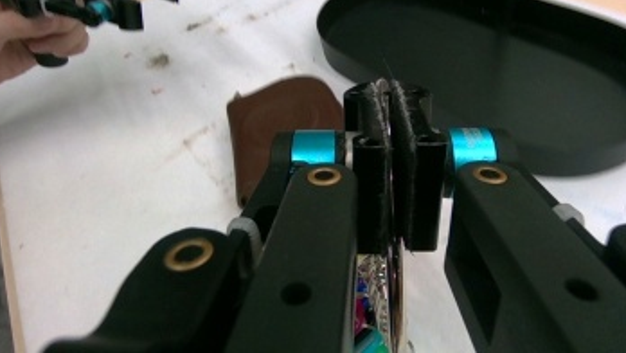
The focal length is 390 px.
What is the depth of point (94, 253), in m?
0.268
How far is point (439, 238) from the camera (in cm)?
23.5
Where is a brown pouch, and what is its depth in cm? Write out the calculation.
Position in the image: (295, 105)
Edges: (234, 155), (325, 84)
Size in pixels = √((325 - 234)² + (155 - 84)²) = 115 px
True size ≈ 8.7 cm
Depth = focal length · true size / size in pixels = 390 · 8.7 / 115 = 29.5 cm
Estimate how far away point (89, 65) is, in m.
0.440
